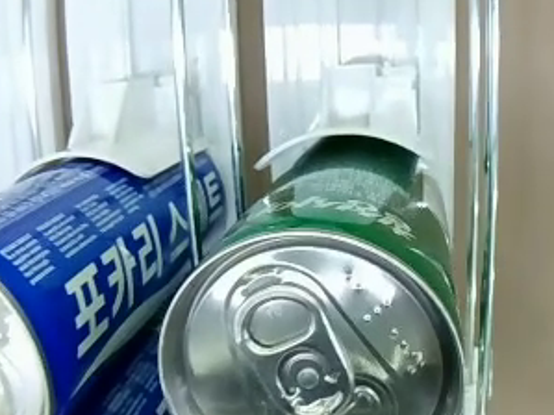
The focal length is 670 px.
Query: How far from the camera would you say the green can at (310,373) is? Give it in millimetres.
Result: 103
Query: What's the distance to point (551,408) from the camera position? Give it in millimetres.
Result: 248
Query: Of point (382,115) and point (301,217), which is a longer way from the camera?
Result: point (382,115)
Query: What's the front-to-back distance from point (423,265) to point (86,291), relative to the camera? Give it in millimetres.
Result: 32
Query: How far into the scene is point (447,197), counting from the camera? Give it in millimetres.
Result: 230
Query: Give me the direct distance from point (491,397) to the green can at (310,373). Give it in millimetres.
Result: 175
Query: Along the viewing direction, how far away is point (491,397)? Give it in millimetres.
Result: 251
